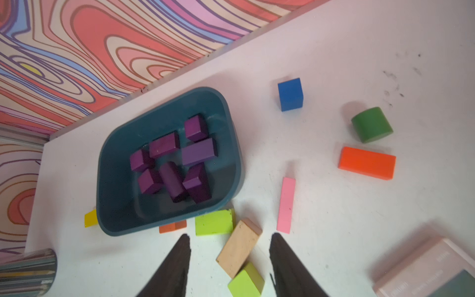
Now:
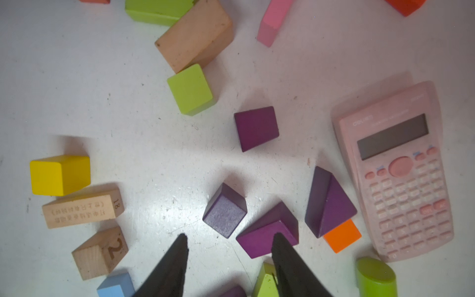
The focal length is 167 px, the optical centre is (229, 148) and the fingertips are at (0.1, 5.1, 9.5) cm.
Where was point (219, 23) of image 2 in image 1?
[250, 239]
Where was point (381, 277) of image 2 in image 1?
out of view
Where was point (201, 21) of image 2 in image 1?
[239, 241]
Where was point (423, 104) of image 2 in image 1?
[454, 262]
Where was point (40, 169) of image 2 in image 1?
out of view
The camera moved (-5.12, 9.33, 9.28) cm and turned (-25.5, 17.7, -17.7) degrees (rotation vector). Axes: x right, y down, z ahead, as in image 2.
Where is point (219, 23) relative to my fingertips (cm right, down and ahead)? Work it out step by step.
In image 1: (250, 239)
Lens distortion: small, but non-square pixels can throw off triangulation
Depth by eye ≈ 13.3 cm
Right of the camera ≈ -0.8 cm
Down from the camera ≈ -9.3 cm
Offset = (right, down, depth) − fingertips = (-0.8, -9.3, 13.3) − (0.1, 5.1, 9.5) = (-0.9, -14.4, 3.8) cm
Between the fingers? no
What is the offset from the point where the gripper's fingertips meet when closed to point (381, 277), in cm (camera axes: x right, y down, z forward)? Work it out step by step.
In image 1: out of view, so can't triangulate
Depth by eye ≈ 15.7 cm
Right of the camera ≈ 14.4 cm
Down from the camera ≈ 11.4 cm
Offset = (right, down, depth) − fingertips = (14.4, 11.4, 15.7) − (0.1, 5.1, 9.5) = (14.3, 6.3, 6.2) cm
Between the fingers? no
